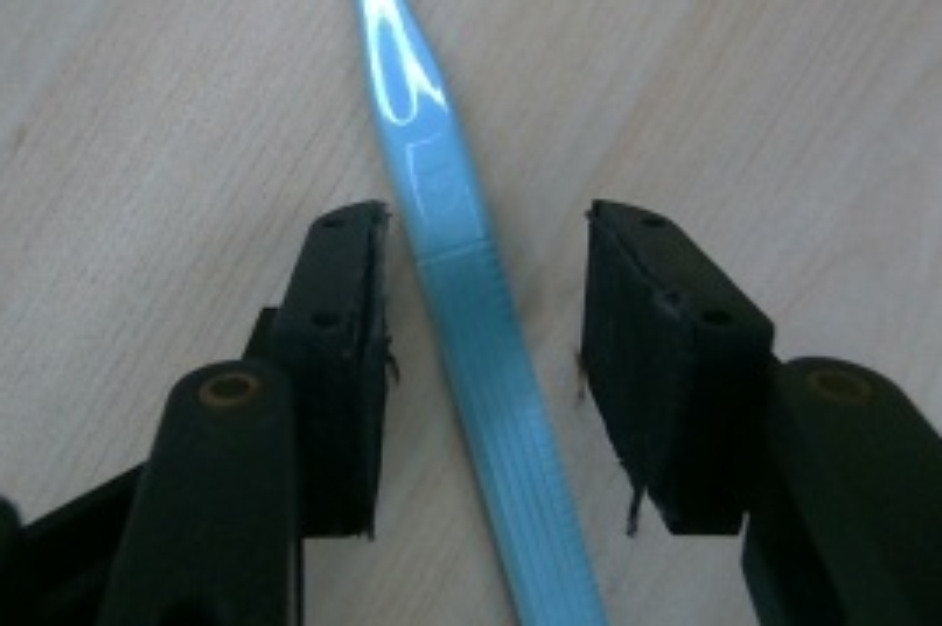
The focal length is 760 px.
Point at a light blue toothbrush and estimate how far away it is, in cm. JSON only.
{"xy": [456, 250], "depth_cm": 11.7}
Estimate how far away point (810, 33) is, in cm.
13.1
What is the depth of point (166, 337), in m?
0.12
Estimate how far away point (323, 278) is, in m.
0.08
